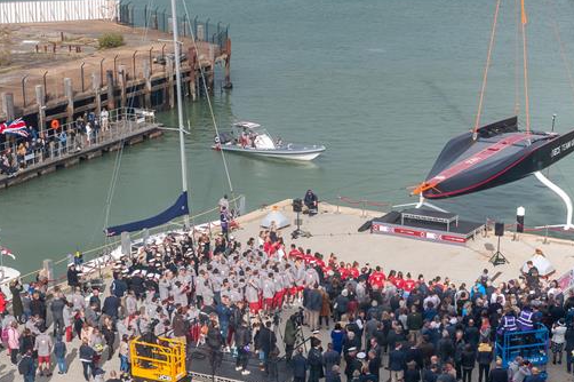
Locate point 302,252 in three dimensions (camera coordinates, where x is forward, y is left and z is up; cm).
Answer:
(2919, -41, -162)

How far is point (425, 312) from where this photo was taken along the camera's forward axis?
23.8 metres

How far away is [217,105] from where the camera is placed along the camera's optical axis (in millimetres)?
66646

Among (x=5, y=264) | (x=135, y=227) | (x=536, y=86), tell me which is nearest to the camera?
(x=135, y=227)

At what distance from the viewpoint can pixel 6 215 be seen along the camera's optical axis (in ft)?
149

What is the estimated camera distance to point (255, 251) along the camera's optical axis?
2854cm

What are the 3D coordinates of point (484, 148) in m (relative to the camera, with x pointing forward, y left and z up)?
(36.86, -6.59, 1.43)

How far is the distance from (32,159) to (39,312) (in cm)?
2508

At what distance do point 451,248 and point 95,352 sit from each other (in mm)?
13064

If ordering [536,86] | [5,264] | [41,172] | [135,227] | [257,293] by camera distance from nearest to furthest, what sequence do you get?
[257,293] < [135,227] < [5,264] < [41,172] < [536,86]

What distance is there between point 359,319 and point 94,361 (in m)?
5.75

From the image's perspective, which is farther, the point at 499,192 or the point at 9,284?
the point at 499,192

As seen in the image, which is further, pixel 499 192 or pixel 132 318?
pixel 499 192

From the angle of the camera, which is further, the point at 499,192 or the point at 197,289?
the point at 499,192

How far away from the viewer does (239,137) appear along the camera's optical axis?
175 ft

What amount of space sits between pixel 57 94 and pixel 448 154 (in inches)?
1013

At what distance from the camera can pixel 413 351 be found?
21.4 metres

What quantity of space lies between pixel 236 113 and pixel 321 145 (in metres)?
9.90

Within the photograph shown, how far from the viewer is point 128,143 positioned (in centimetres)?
5549

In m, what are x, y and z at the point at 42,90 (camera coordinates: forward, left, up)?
(52.17, 11.44, 4.68)

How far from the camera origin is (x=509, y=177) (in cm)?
3563

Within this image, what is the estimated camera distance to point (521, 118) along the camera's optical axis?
6236cm

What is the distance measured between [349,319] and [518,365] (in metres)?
4.93
